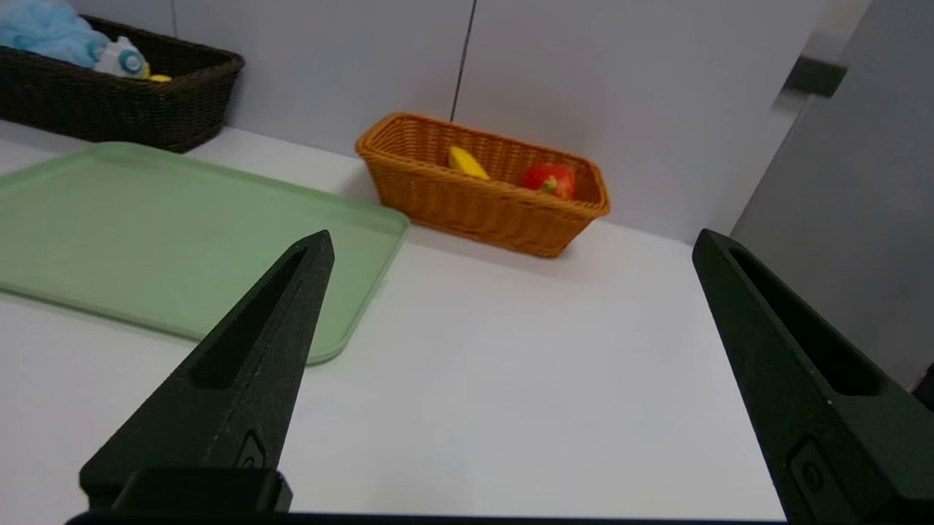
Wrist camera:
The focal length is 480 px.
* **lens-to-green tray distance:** 44 cm
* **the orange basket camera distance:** 53 cm
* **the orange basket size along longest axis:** 26 cm
